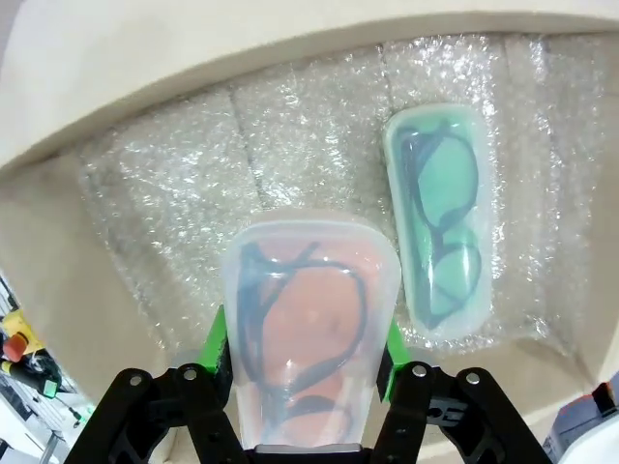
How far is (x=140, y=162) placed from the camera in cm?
21.6

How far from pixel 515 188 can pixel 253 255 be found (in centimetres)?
19.9

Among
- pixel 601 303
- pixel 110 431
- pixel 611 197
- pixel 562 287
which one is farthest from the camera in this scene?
pixel 562 287

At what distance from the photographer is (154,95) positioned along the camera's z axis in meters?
0.15

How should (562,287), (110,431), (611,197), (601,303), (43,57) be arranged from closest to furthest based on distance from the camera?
1. (110,431)
2. (43,57)
3. (611,197)
4. (601,303)
5. (562,287)

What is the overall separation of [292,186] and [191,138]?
0.240 ft

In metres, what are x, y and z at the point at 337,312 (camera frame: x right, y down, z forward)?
(0.009, 0.025, 0.118)

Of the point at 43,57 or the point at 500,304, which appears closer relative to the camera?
the point at 43,57

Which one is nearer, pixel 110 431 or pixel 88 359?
pixel 110 431

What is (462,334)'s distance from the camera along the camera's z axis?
0.24m

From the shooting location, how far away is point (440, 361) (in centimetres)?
27.3

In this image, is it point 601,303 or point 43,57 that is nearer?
point 43,57

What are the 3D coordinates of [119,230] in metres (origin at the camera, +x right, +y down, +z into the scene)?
(-0.142, -0.006, 0.235)

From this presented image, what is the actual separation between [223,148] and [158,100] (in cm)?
5.3

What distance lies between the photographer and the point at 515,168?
214mm

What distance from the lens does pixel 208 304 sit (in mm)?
259

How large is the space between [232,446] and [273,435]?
0.07 meters

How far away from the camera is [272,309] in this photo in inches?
4.65

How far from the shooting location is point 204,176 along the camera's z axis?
221 mm

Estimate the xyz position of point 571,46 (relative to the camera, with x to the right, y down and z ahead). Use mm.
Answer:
(167, -122, 153)

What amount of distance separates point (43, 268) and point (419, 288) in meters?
0.24

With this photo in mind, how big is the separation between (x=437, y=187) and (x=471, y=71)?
3.20 inches

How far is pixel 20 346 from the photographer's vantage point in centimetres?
42.2
